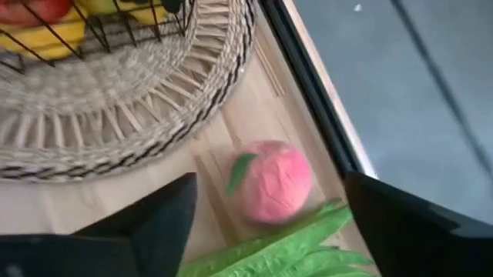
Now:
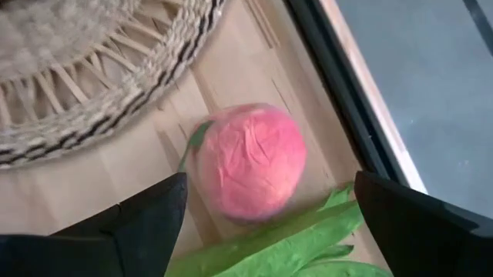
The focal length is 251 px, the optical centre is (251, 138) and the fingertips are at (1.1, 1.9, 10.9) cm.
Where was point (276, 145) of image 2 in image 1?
[297, 173]
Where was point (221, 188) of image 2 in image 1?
[261, 204]
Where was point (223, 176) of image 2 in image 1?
[265, 195]
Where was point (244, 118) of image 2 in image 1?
[277, 155]
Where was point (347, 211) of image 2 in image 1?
[337, 213]
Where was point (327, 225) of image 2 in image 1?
[324, 222]
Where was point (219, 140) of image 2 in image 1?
[262, 170]
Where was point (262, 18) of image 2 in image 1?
[272, 75]
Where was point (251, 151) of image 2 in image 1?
[282, 178]
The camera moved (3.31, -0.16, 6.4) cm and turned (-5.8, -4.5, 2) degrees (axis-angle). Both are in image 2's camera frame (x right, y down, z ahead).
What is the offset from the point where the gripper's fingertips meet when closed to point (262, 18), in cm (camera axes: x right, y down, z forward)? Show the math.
In image 1: (272, 75)
Lens distortion: small
With the camera's turn undone = (272, 75) rotated by (5.8, 4.5, -2) degrees = (290, 45)
Shift in x = 290 - 262 = 28 px
Pixels from centre = 290 - 251 = 39 px
Depth = (focal length * move right - pixels from centre * move ahead) / shift = (251 * 3.31 - 39 * 6.4) / 28 = (830.81 - 249.6) / 28 = 581.21 / 28 = 20.8 cm
Right of the camera = (x - centre x) * depth / focal length = (262 - 251) * 20.8 / 251 = 0.9 cm
Down from the camera = (y - centre y) * depth / focal length = (18 - 138) * 20.8 / 251 = -9.9 cm
Offset = (right, down, depth) - fingertips = (0.9, -9.9, 20.8) - (1.1, 1.9, 10.9) = (-0.2, -11.8, 9.9) cm
Would the fingertips close on that exact spot? no
